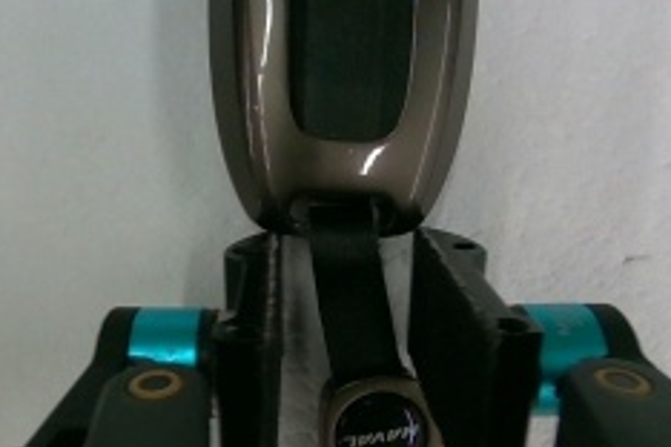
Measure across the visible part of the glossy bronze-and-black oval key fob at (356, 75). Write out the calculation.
Real size ≈ 3.9 cm
Endpoints: (213, 75), (468, 75)
Size in the image = 468 - 213 = 255 px
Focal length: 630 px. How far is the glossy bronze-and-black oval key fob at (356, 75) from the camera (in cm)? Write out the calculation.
Distance = focal length · real size / size in the image = 630 · 3.9 / 255 = 9.6 cm
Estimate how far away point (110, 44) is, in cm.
10.6
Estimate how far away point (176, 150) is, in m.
0.107
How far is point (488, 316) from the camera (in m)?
0.070
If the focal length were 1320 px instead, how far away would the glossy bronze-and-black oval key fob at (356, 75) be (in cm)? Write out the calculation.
Distance = focal length · real size / size in the image = 1320 · 3.9 / 255 = 20.2 cm
